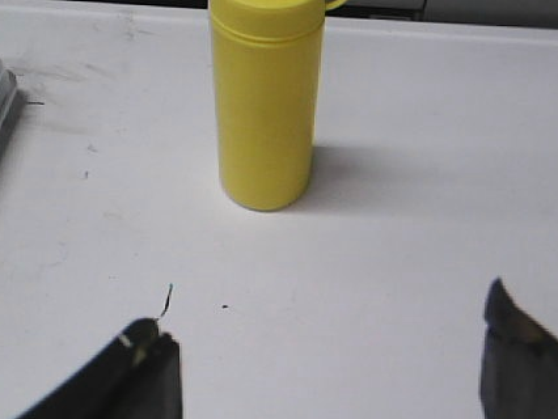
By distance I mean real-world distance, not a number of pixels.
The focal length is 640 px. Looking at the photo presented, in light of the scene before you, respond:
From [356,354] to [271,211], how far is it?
0.380 ft

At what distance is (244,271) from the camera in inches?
16.23

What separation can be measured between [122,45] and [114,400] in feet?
1.63

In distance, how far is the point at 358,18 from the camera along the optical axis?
0.59 m

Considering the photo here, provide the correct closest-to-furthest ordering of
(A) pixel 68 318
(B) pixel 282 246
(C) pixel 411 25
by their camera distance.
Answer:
(A) pixel 68 318
(B) pixel 282 246
(C) pixel 411 25

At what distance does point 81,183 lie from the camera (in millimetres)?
452

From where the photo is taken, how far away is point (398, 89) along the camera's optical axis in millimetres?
525

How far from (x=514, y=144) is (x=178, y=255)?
269mm

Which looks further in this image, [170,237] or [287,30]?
[170,237]

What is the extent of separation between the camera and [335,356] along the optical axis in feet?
1.24

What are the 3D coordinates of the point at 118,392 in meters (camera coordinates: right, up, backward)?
(-0.021, -0.024, -0.089)

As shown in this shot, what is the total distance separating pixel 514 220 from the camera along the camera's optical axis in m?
0.44

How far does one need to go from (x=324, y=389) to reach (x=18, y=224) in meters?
0.22

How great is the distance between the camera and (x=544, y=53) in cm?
56.1

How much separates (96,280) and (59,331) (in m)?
0.04

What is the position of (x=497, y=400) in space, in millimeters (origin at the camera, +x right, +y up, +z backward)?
(36, -31, -105)

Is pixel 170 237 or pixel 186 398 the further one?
pixel 170 237

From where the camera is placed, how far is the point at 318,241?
1.405 feet

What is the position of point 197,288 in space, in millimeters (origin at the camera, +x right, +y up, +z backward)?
(-50, -49, -404)

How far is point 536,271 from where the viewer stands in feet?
1.37

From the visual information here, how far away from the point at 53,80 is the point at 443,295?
33.8 cm

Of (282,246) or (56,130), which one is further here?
(56,130)

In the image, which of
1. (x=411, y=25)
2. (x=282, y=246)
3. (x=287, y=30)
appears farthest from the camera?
(x=411, y=25)
